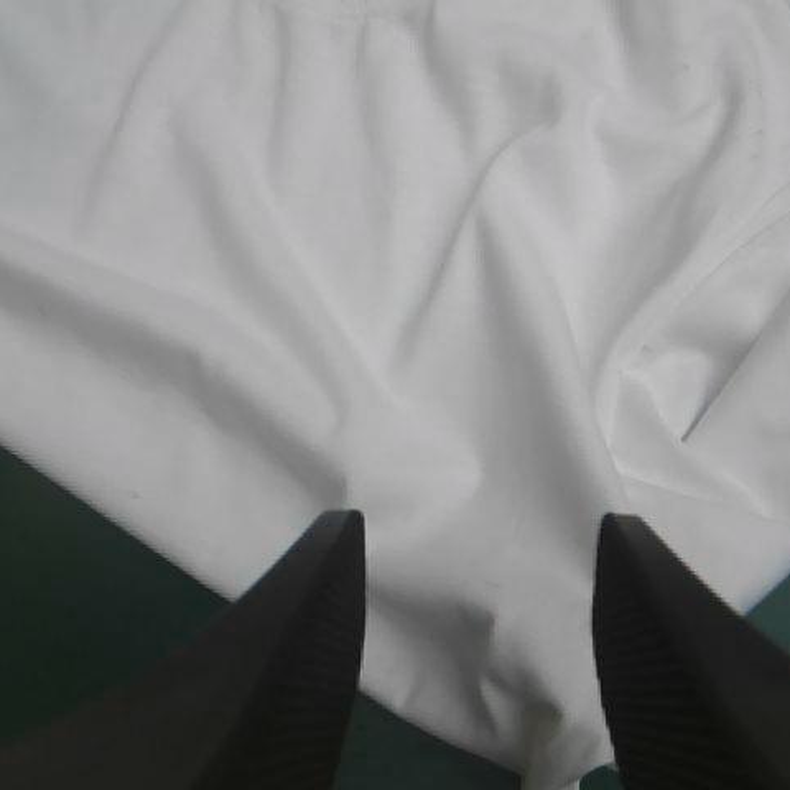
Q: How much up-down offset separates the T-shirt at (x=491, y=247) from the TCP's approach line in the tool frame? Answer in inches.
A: 0.3 inches up
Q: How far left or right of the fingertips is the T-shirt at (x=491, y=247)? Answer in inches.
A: 0.2 inches to the right
